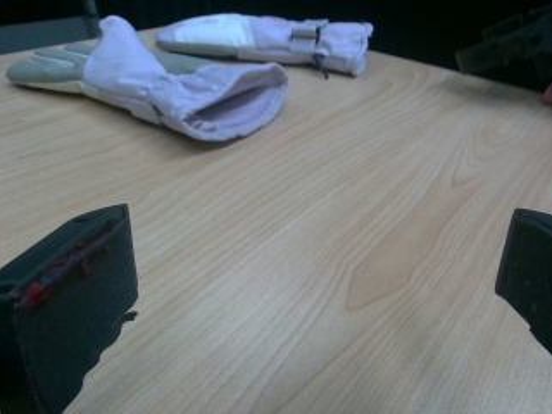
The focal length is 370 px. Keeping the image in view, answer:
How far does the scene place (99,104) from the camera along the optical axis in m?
0.32

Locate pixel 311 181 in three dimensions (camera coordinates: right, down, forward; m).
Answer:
(0.022, -0.016, 0.234)

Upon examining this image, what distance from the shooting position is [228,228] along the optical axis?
0.20 meters

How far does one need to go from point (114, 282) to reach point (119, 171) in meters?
0.17

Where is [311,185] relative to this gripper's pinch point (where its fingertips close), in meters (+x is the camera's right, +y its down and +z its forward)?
(0.010, -0.020, 0.118)

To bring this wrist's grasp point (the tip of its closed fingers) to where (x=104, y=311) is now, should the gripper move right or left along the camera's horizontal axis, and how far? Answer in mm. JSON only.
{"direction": "left", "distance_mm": 47}

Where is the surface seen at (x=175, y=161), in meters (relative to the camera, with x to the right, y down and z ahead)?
(-0.067, -0.030, 0.247)

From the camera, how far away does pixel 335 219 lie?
0.669 ft

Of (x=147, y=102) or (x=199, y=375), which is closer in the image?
(x=199, y=375)

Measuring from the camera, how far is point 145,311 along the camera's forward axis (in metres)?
0.15

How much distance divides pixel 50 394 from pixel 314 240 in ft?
0.46

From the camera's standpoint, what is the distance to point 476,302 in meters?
0.16

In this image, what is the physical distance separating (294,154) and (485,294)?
5.77 inches

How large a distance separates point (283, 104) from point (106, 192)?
0.18 meters

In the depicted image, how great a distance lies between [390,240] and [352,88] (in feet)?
0.73

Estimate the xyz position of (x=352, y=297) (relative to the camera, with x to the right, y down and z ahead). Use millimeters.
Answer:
(33, 39, 161)

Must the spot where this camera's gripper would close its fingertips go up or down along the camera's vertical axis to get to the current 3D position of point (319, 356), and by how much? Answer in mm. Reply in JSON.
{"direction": "down", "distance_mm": 49}

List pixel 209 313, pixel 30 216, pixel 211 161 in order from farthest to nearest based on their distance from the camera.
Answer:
pixel 211 161 → pixel 30 216 → pixel 209 313

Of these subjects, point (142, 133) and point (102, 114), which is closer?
point (142, 133)

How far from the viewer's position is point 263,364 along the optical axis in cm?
13.5

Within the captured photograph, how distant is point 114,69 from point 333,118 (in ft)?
0.58

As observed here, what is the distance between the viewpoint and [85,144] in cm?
26.1

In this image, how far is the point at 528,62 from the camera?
15.11 inches

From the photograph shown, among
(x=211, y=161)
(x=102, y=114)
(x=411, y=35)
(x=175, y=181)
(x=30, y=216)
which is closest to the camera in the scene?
(x=30, y=216)

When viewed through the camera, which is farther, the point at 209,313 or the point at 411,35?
the point at 411,35

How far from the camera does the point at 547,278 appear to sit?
75 millimetres

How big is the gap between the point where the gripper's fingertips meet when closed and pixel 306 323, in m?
0.06
